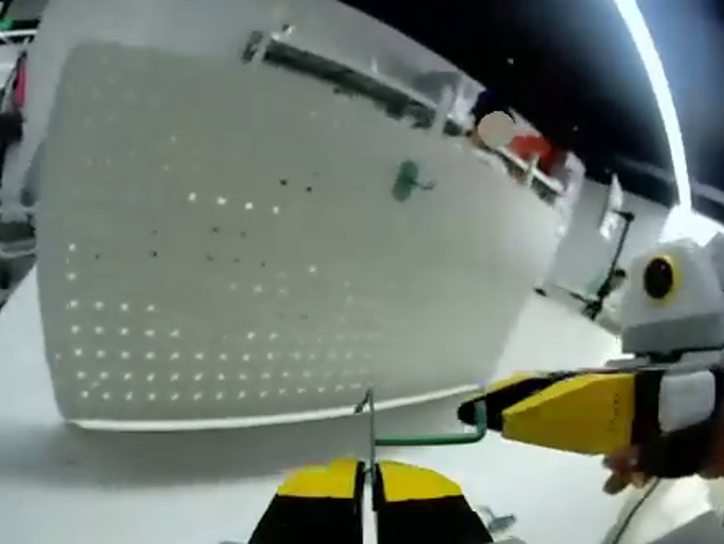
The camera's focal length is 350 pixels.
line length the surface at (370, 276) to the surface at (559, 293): 235 cm
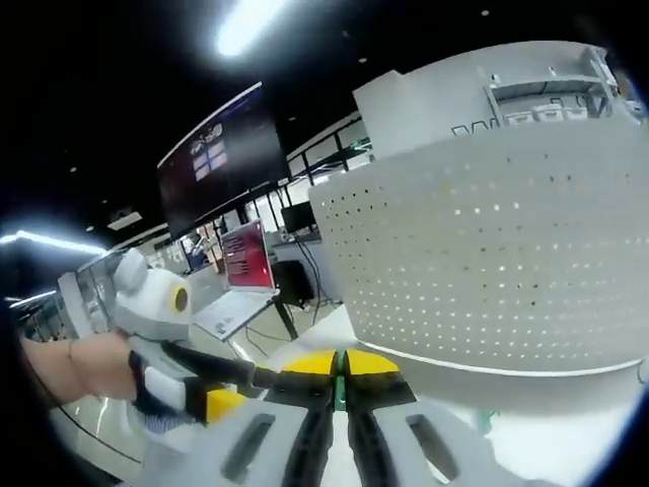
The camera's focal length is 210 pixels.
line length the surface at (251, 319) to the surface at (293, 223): 244 cm
